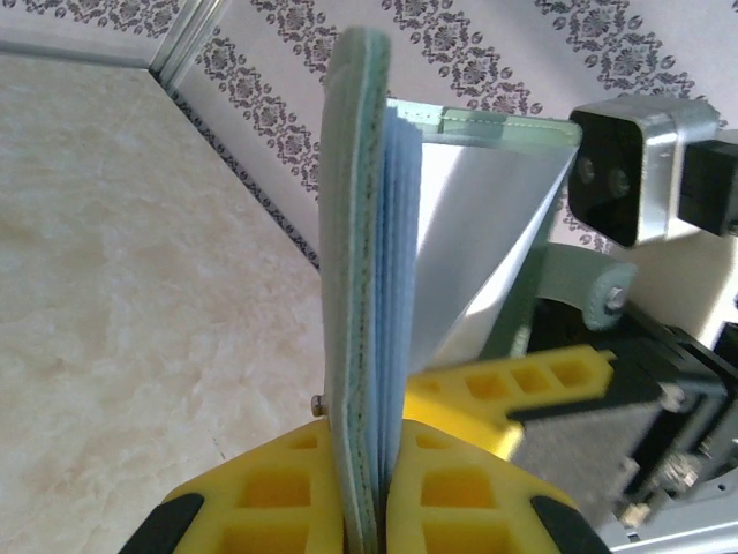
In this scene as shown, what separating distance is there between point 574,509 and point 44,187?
51.9 cm

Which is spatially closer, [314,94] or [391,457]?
[391,457]

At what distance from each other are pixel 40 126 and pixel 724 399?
599 mm

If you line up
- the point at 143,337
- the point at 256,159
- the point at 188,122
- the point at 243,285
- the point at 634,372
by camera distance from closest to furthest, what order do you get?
the point at 634,372, the point at 143,337, the point at 243,285, the point at 188,122, the point at 256,159

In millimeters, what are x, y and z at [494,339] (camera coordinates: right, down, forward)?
(41, 18, 141)

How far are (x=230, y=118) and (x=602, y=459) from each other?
756 mm

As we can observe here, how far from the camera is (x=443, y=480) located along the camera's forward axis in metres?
0.071

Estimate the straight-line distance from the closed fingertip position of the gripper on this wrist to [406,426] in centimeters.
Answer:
1.2

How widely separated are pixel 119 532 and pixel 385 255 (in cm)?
35.4

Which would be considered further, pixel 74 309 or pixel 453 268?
pixel 74 309

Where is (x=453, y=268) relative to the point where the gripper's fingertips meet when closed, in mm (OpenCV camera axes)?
(25, -38, 31)

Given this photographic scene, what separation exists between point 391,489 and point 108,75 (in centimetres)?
71.9

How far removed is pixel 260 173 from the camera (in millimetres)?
759

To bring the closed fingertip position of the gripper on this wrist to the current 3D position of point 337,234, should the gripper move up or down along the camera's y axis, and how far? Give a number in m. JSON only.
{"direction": "up", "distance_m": 0.040}

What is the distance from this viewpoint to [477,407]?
11.6cm

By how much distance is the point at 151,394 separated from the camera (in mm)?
391

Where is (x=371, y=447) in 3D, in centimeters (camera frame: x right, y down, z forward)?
(0.1, 2.4, 6.4)

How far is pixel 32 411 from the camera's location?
12.62 inches

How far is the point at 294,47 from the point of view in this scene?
672mm

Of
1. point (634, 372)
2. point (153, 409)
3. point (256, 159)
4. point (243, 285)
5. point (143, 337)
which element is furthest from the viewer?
point (256, 159)

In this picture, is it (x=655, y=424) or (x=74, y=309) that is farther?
(x=74, y=309)

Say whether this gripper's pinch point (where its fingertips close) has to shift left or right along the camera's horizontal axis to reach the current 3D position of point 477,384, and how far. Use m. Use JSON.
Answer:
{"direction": "right", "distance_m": 0.031}

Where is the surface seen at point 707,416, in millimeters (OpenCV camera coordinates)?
(96, 38, 125)

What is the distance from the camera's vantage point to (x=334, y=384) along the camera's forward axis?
6.3cm

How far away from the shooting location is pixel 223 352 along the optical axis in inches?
18.64

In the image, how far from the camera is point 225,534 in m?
0.058

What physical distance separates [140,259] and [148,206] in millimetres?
84
